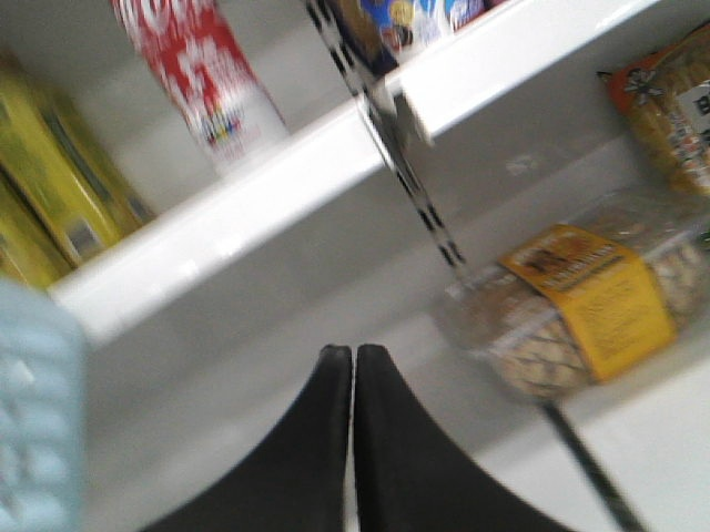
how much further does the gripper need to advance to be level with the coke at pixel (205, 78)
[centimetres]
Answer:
21.6 centimetres
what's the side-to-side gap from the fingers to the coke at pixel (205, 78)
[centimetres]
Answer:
left: 8.1 centimetres
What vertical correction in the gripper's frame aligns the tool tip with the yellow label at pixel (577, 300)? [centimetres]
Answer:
down: 12.0 centimetres
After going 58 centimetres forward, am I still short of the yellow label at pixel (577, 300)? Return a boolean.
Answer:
false
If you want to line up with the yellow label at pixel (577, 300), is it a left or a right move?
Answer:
right
